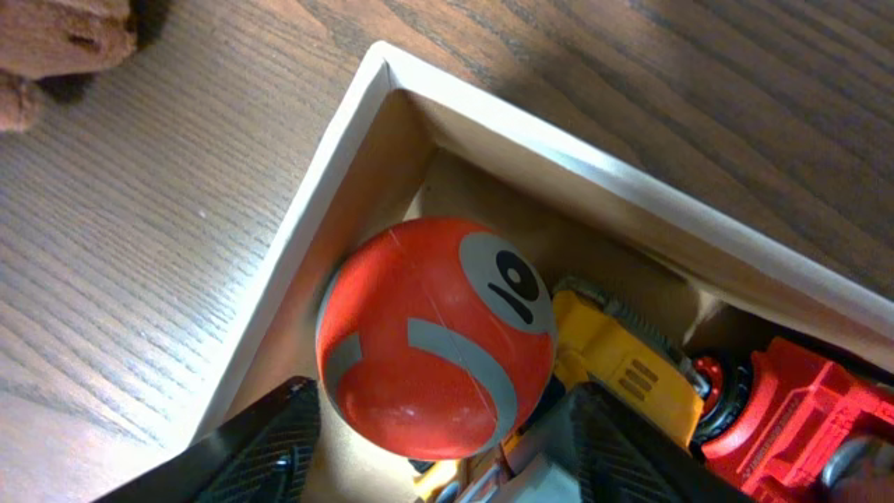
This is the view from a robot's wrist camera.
Prompt: Suppose a fan blew on the plush toy from the side that faces away from the centre of the picture. Which way would it get pushed, right or left?
Response: Right.

Prompt: Would a robot be mistaken if it reported that the plush toy appears left of the red ball in the camera image?
Response: No.

